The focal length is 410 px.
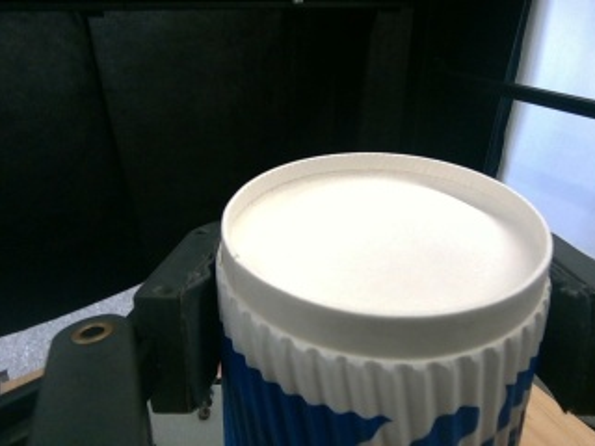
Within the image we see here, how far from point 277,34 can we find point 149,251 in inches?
30.99

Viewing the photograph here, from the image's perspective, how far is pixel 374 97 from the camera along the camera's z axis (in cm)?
143.4

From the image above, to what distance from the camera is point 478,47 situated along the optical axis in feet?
4.301

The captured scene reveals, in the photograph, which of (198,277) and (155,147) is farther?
(155,147)

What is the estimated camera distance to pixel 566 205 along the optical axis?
1.559 meters

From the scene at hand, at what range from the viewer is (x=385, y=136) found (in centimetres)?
153.6

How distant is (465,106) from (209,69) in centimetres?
86.1

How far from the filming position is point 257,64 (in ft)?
4.041

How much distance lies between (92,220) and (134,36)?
52.2 centimetres

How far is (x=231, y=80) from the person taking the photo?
1.218 m

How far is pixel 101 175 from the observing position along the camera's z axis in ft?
3.850

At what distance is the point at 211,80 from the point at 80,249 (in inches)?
24.55

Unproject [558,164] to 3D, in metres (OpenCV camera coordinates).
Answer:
(1.051, -0.236, 1.535)

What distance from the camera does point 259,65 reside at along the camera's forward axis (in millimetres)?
1237

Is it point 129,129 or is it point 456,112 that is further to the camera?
point 456,112

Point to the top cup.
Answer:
(385, 244)

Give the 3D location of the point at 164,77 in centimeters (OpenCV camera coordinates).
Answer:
(-36.1, -40.0, 113.7)

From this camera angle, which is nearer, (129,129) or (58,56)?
(58,56)
